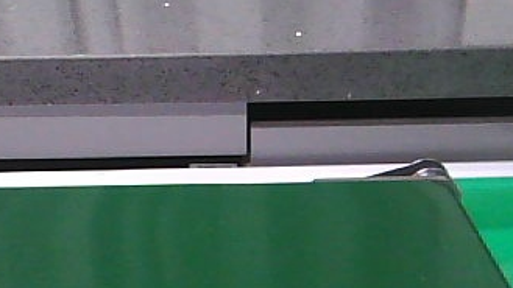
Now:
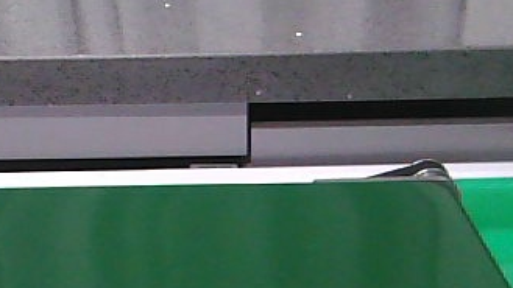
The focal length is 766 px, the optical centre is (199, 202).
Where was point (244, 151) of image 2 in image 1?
[243, 151]
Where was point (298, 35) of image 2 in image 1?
[298, 34]
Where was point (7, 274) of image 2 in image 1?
[5, 274]
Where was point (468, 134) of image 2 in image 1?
[468, 134]
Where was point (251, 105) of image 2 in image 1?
[251, 104]
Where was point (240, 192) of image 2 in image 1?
[240, 191]
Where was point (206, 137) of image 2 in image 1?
[206, 137]
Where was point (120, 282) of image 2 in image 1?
[120, 282]
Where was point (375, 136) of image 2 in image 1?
[374, 135]
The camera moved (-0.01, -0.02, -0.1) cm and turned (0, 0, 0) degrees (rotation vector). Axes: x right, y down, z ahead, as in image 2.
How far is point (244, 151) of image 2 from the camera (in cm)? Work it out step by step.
Match in image 1: (243, 151)
Lens distortion: small
Corrected for the turn = (243, 151) rotated by (0, 0, 0) degrees = (243, 151)
Parallax in x = 243 - 244 = -1 px, too small to triangulate
Depth ≈ 62.0 cm
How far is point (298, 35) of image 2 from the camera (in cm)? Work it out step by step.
Match in image 1: (298, 34)
Lens distortion: small
Corrected for the turn = (298, 34) rotated by (0, 0, 0) degrees = (298, 34)
Parallax in y = 34 - 35 = -1 px, too small to triangulate
Depth ≈ 60.6 cm
